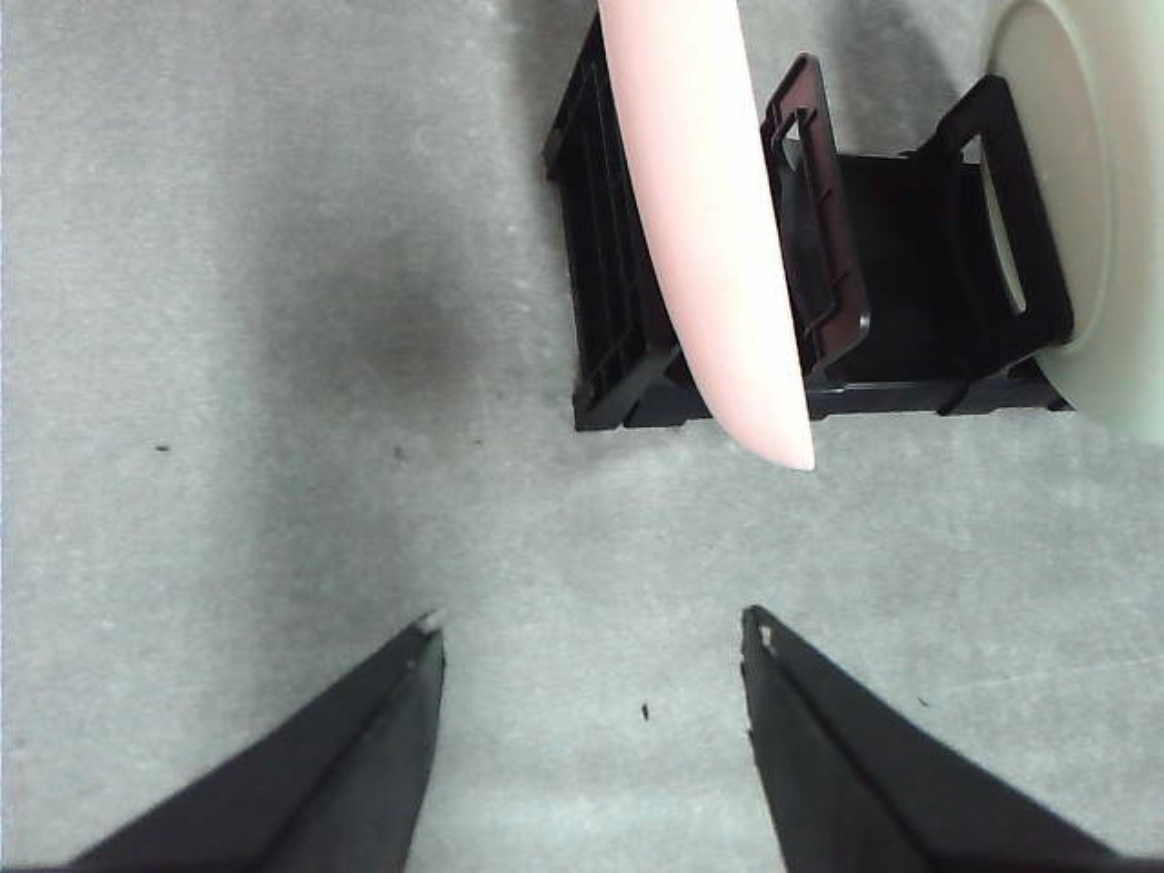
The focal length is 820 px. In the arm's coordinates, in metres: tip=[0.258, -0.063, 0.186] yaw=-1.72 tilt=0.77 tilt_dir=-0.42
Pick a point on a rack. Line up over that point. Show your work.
Rack: at (619, 310)
Going straight down, the gripper lands at: (472, 710)
Error right in the picture ≈ 0.034 m
Error up in the picture ≈ 0.120 m
Picture right, in the arm's axes = (cos(yaw), sin(yaw)) = (cos(-1.72), sin(-1.72)) = (-0.149, -0.989)
Picture up, in the arm's axes = (-sin(yaw), cos(yaw)) = (0.989, -0.149)
Move = error right × picture right + error up × picture up = 0.034 × (-0.149, -0.989) + 0.120 × (0.989, -0.149) = (0.114, -0.052) m
Goal = tip + move = (0.258, -0.063) + (0.114, -0.052) = (0.372, -0.115) m
Length of the move = √(0.114² + (-0.052)²) = 0.125 m
Already lined up (within 0.02 m)? 0.125 ≥ 0.02, so no
